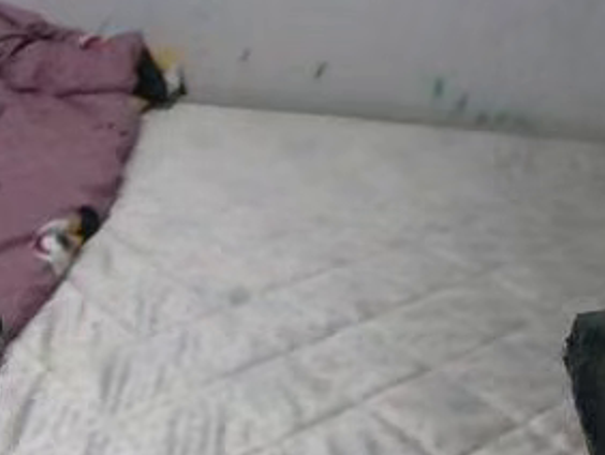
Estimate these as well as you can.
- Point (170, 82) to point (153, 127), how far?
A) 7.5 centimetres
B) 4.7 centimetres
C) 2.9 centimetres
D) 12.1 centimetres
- D
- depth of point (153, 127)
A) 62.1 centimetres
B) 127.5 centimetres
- B
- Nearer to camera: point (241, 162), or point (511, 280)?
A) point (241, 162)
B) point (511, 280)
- B
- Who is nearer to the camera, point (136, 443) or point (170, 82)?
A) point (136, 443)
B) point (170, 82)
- A
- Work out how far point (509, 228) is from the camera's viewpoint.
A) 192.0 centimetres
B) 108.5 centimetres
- B
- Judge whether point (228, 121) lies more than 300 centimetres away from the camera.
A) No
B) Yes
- A
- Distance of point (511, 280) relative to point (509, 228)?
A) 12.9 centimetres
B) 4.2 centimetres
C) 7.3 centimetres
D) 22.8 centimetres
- A
